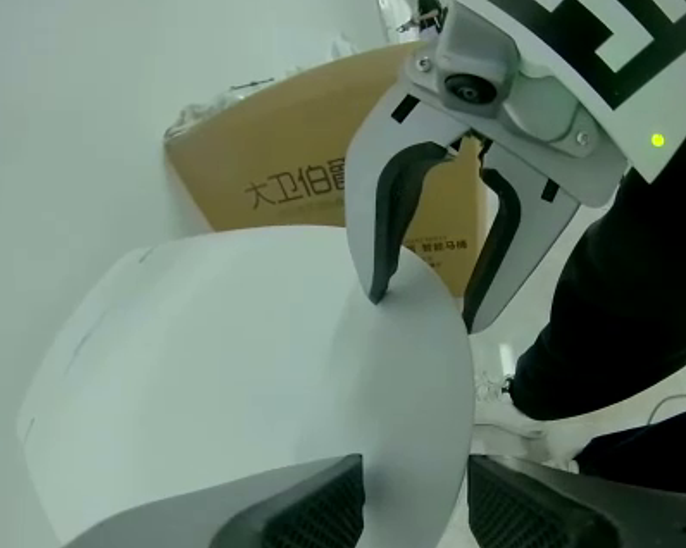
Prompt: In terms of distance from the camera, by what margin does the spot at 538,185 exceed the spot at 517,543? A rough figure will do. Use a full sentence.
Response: Relative to the spot at 517,543, the spot at 538,185 is further back by 57 mm.

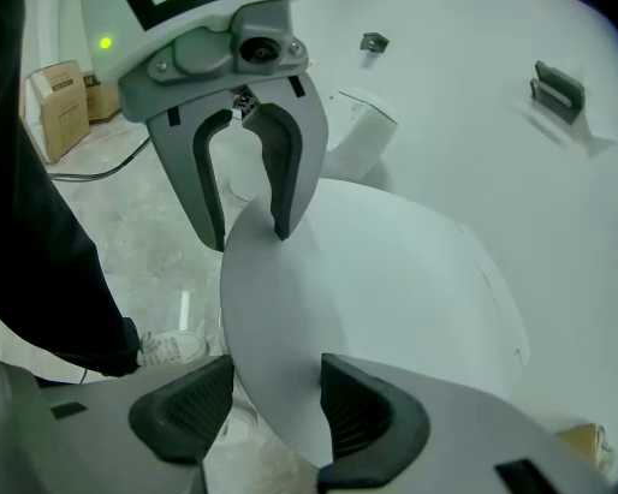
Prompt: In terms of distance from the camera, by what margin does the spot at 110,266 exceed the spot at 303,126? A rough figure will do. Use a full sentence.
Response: Relative to the spot at 303,126, the spot at 110,266 is further back by 284 mm.

